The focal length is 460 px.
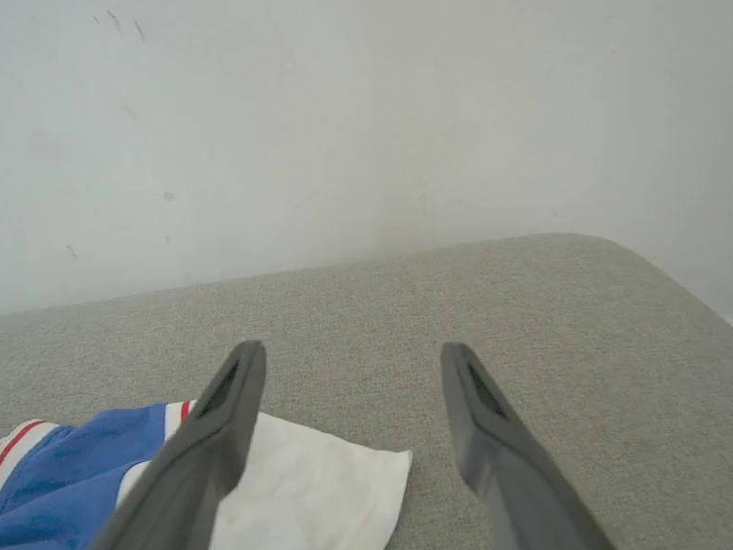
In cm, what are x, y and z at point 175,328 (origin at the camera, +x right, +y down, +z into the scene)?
(-14.5, 4.1, 34.5)

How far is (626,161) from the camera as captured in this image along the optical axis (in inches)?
20.50

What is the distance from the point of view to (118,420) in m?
0.243

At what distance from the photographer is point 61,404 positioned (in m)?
0.279

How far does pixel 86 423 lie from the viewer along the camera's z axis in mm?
241

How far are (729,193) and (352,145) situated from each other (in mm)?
463

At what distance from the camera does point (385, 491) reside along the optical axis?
217 millimetres

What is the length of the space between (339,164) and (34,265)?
1.165 feet

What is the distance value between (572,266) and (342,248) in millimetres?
248

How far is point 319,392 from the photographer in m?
0.276

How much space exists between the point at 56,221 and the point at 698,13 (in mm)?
664

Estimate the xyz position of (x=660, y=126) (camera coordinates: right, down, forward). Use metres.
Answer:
(0.312, -0.158, 0.501)

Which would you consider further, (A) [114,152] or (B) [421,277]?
(A) [114,152]

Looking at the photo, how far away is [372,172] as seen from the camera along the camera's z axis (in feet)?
1.606

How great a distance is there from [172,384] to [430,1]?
1.226 feet

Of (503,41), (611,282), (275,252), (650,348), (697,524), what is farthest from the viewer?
(275,252)

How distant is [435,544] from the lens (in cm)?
19.9

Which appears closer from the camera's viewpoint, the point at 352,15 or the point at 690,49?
the point at 352,15

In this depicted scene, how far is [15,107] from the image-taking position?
0.408 metres

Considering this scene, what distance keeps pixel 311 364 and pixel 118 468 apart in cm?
12.3

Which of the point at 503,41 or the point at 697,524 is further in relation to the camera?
the point at 503,41

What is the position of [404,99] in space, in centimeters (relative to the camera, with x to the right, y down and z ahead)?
(3.5, -16.7, 45.2)

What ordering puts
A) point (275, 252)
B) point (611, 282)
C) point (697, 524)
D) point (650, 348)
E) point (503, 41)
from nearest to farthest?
point (697, 524) → point (650, 348) → point (611, 282) → point (503, 41) → point (275, 252)
